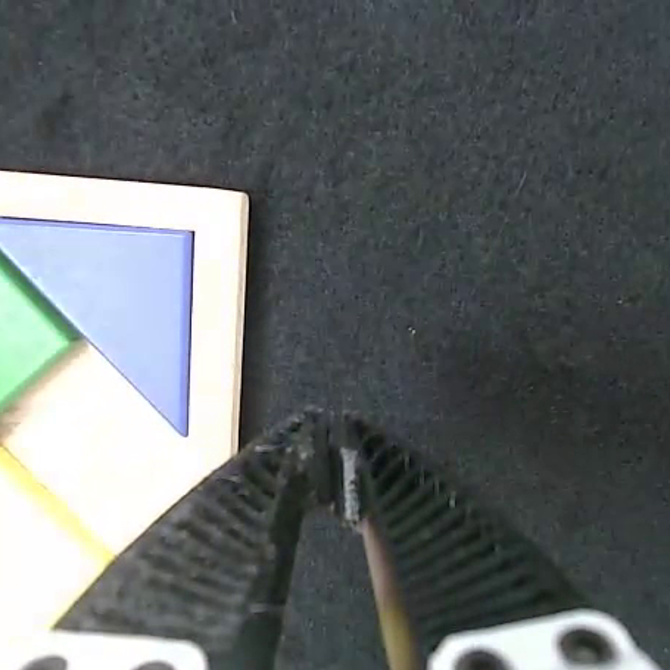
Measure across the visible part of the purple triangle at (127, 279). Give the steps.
True size ≈ 3.2 cm
Edge pixels: (76, 330), (178, 230)
Size in pixels = sqrt((178 - 76)^2 + (330 - 230)^2) = 143 px
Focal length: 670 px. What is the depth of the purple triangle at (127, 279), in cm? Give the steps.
Distance from the camera = focal length * true size / size in pixels = 670 * 3.2 / 143 = 15.0 cm
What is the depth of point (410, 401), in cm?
16.4
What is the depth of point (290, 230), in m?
0.157
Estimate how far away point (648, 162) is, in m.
0.156
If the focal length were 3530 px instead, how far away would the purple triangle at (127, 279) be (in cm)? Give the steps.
Distance from the camera = focal length * true size / size in pixels = 3530 * 3.2 / 143 = 79.0 cm
